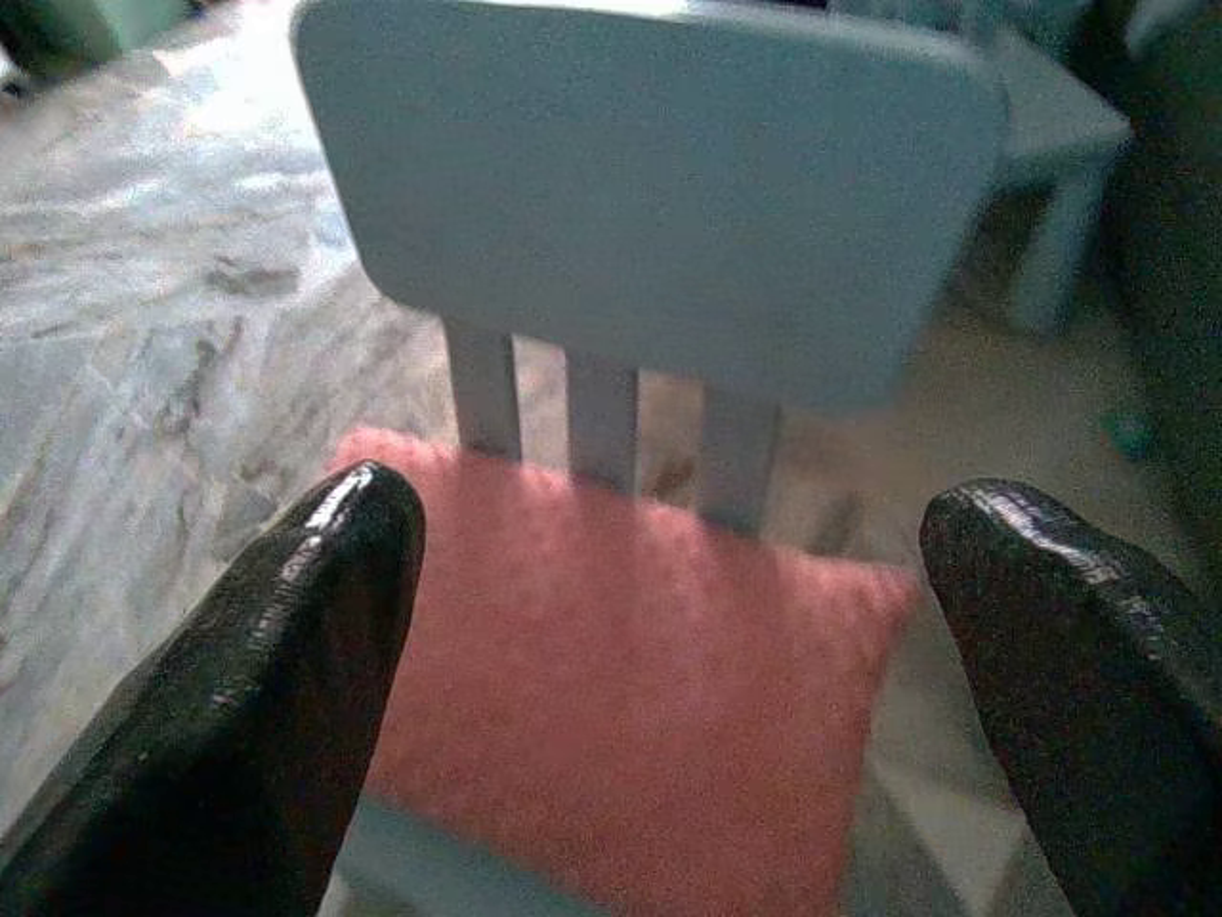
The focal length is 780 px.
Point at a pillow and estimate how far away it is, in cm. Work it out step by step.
Pixel: (631, 707)
Opposite edges: (530, 870), (638, 501)
Size in pixels = √((638 - 530)² + (870 - 501)²) = 384 px
Physical size ≈ 22.0 cm
Distance = focal length · physical size / size in pixels = 780 · 22.0 / 384 = 44.7 cm
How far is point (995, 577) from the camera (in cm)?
8.6
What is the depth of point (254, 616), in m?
0.066
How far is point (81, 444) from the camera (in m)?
1.132
